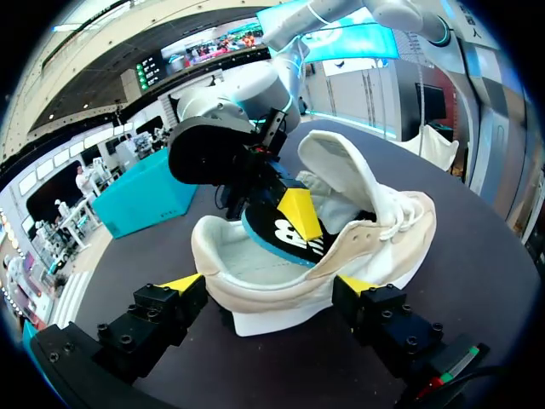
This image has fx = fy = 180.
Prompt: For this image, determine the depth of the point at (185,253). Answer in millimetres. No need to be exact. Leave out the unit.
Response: 289

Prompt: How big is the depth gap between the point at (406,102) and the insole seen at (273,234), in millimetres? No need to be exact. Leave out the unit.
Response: 1059

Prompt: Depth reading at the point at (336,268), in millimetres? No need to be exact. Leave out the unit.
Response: 116

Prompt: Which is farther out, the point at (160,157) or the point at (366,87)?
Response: point at (366,87)

